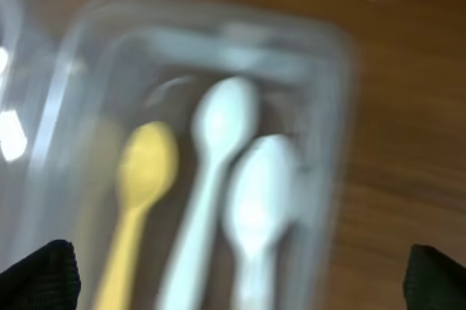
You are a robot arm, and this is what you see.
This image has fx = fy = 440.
Question: To center the gripper on the yellow spoon at [150, 158], go left or right?
Answer: Left

Question: How far must you still advance to be level with the yellow spoon at [150, 158]? No need to be exact.
Answer: 7 in

Question: Work out how far the gripper fingertips are from the larger spoon at [224, 119]. No need to be exact.
Answer: 8 in

